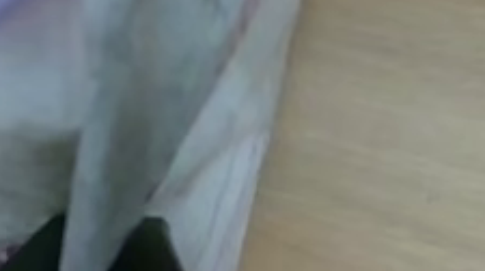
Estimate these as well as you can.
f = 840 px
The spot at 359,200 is 0 inches above the tabletop.
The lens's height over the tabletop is 7 inches.
